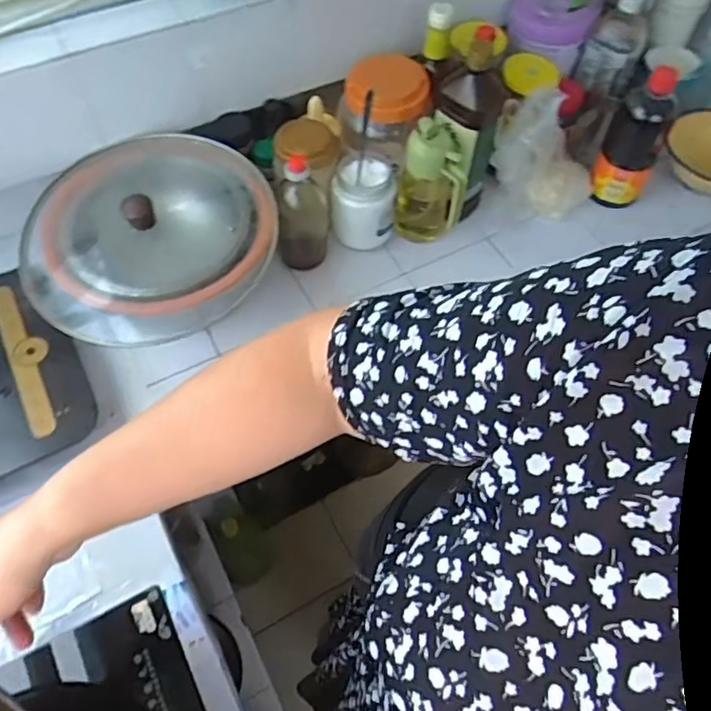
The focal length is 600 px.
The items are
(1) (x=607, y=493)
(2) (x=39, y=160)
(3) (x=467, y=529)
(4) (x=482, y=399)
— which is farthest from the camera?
(2) (x=39, y=160)

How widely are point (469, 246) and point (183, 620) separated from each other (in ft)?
2.15

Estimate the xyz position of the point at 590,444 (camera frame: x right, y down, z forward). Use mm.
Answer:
(97, 37, 249)

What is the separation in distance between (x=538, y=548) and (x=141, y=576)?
56.0 centimetres

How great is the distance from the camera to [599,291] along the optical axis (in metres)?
0.26

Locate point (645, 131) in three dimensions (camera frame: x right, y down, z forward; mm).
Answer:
(413, -319, 859)

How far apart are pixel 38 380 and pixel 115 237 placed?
204 mm

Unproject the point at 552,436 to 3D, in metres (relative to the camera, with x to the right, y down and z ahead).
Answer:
(0.085, 0.035, 0.261)

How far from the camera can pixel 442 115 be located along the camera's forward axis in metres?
0.82

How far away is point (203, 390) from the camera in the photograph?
0.38 m

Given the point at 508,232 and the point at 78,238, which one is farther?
the point at 508,232

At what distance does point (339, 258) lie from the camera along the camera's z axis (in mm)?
916

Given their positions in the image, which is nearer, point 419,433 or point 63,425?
point 419,433

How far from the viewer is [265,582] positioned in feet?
4.31

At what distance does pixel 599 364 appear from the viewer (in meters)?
0.24

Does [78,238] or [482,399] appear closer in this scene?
[482,399]

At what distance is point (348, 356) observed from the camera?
1.174 feet

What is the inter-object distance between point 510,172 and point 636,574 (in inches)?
32.19

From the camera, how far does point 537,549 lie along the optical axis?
0.26m

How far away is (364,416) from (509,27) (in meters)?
0.90

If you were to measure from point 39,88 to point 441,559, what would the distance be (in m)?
0.76

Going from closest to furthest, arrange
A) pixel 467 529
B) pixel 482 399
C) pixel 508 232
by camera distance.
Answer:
pixel 482 399
pixel 467 529
pixel 508 232

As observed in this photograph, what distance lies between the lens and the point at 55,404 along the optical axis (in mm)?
738
